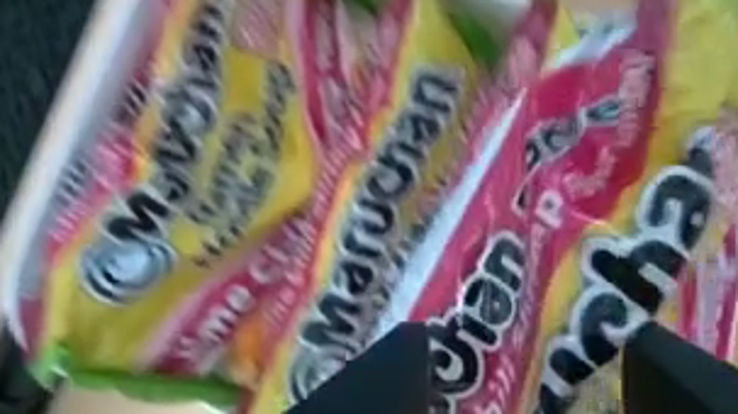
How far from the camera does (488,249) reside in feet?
0.43

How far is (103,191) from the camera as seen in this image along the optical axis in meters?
0.21

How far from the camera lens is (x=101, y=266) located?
0.687 feet

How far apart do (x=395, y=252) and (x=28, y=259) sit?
97 mm

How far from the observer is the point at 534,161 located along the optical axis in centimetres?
13.4

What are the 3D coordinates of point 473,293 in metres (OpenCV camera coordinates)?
(0.018, 0.014, 0.130)

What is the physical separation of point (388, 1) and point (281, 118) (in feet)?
0.15

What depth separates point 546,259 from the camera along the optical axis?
12.5 centimetres

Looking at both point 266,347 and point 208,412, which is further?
point 208,412

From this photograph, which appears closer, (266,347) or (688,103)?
(688,103)

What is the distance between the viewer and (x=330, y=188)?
0.686 feet

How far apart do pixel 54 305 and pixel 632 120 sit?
15.3 centimetres

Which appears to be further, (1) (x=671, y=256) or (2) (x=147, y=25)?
(2) (x=147, y=25)

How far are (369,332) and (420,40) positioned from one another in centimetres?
7.3

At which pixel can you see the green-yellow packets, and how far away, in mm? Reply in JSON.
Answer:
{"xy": [393, 239], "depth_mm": 195}

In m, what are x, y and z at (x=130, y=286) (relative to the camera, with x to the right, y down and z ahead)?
(-0.061, 0.021, 0.212)

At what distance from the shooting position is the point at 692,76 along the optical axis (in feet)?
0.41

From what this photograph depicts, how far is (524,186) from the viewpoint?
0.13 meters
